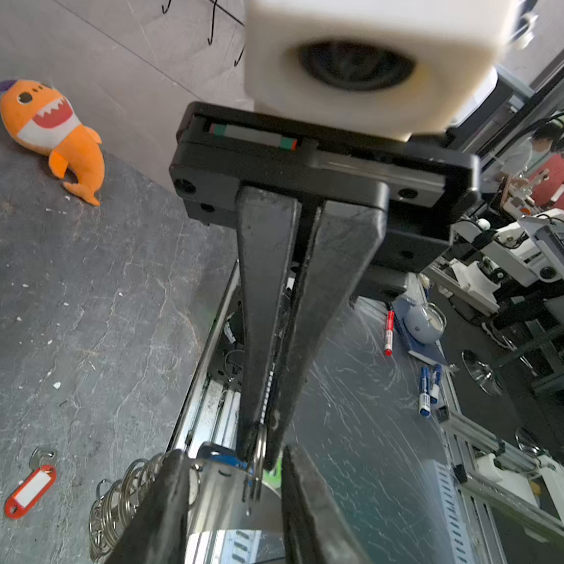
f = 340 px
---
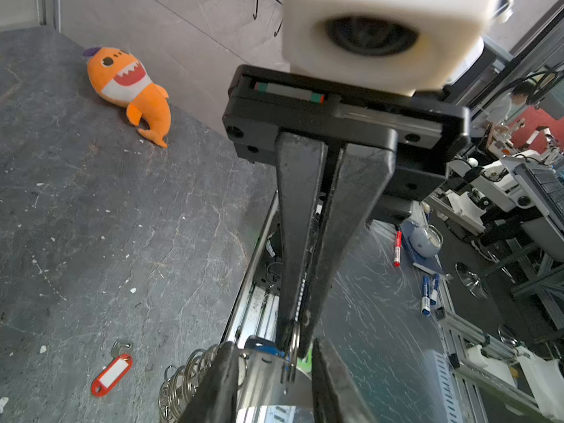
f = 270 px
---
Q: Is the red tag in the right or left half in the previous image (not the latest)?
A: left
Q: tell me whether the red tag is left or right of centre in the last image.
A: left
